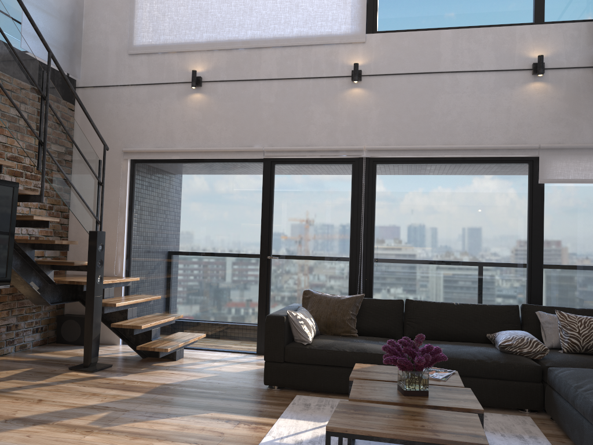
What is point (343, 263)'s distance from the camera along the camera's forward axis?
522cm

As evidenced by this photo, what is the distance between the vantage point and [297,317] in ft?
13.4

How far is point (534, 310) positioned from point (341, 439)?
2.55 metres

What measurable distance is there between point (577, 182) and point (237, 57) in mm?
3587

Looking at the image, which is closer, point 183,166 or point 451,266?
point 451,266

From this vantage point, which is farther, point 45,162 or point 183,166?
point 183,166

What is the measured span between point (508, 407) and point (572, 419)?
68cm

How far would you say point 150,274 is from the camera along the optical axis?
5.63 meters

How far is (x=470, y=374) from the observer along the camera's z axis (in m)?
3.69

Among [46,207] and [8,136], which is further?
[46,207]

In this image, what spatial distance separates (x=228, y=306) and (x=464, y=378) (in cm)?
261

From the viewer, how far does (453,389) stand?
284cm

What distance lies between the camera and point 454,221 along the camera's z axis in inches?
197

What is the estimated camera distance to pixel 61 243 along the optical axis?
4.30m

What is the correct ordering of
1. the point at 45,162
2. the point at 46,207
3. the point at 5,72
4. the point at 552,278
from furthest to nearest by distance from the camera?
the point at 46,207, the point at 552,278, the point at 45,162, the point at 5,72

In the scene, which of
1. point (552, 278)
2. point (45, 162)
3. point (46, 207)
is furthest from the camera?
point (46, 207)

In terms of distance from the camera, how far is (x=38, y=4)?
16.9ft

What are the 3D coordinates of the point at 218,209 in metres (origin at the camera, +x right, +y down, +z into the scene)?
(-0.84, -0.22, 5.51)

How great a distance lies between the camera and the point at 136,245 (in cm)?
568

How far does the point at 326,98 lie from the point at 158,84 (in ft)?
6.18

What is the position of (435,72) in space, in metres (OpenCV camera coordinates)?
(1.36, -1.55, 5.02)

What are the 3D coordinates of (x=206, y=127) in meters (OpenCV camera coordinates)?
(-0.97, -1.10, 5.50)

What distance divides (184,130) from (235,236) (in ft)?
4.21
